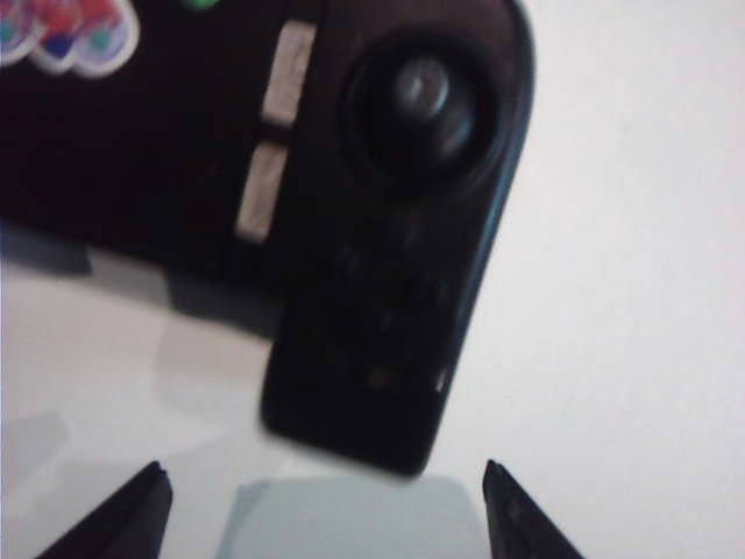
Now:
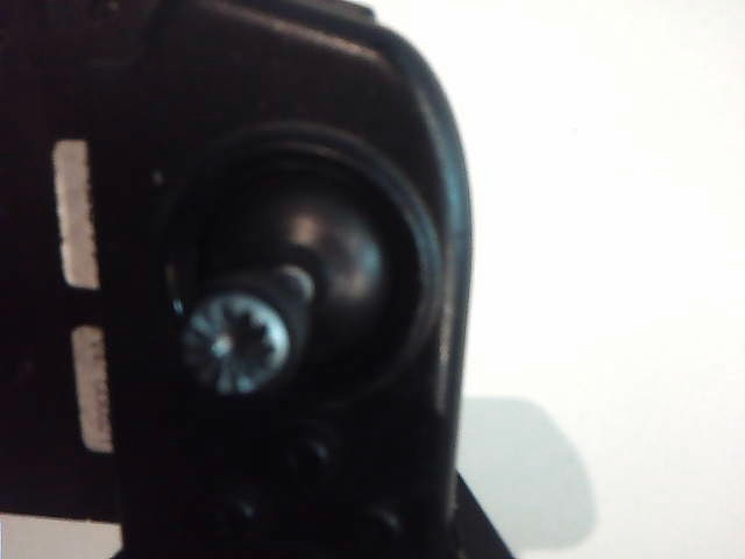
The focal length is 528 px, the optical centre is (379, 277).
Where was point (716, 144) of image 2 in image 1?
[714, 147]
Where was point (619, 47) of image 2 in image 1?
[661, 69]
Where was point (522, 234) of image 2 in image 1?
[571, 188]
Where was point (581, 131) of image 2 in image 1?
[626, 121]
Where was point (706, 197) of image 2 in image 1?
[702, 182]
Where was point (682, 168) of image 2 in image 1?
[689, 159]
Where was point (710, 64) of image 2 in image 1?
[718, 92]
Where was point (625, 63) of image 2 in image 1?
[663, 81]
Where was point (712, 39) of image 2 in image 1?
[722, 75]
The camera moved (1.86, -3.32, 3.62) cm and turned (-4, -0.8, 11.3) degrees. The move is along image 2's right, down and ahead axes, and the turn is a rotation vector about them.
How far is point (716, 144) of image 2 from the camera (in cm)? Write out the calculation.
Same point in image 1: (714, 147)
Lens distortion: small
Without the rotation = (714, 147) rotated by (4, 0.8, -11.3) degrees = (696, 39)
Parallax in y = 39 − 144 = -105 px
Pixels from centre = 39 − 277 = -238 px
Depth = (focal length × move down − pixels from centre × move ahead) / parallax = (528 × (-3.32) − (-238) × 3.62) / (-105) = (-1752.96 − (-861.56)) / (-105) = -891.4 / (-105) = 8.5 cm
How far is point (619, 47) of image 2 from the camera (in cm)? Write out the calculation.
Same point in image 1: (661, 69)
Lens distortion: small
Without the rotation = (661, 69) rotated by (4, 0.8, -11.3) degrees = (628, -31)
Parallax in y = -31 − 47 = -78 px
Pixels from centre = -31 − 277 = -308 px
Depth = (focal length × move down − pixels from centre × move ahead) / parallax = (528 × (-3.32) − (-308) × 3.62) / (-78) = (-1752.96 − (-1114.96)) / (-78) = -638 / (-78) = 8.2 cm
